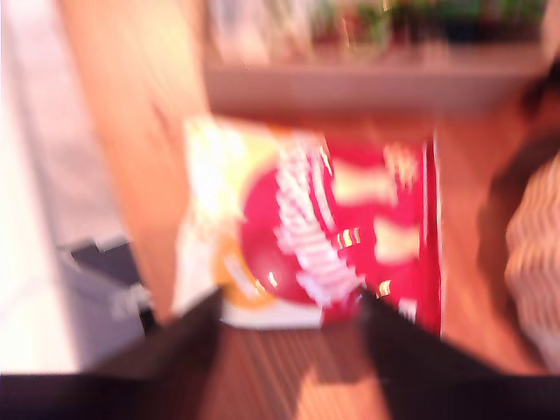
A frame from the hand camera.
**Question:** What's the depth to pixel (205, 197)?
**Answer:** 24.3 cm.

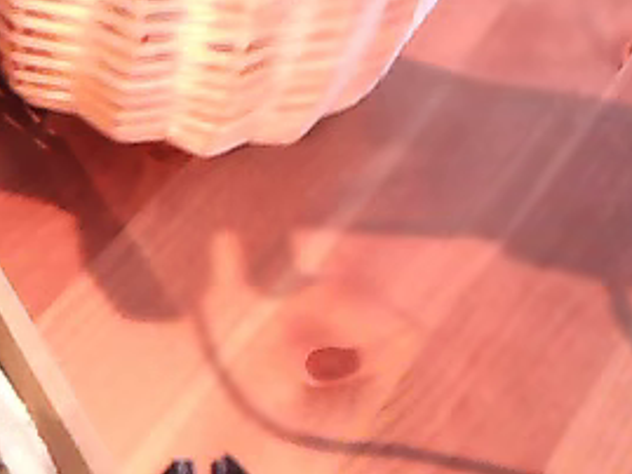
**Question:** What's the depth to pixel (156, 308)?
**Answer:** 30.9 cm.

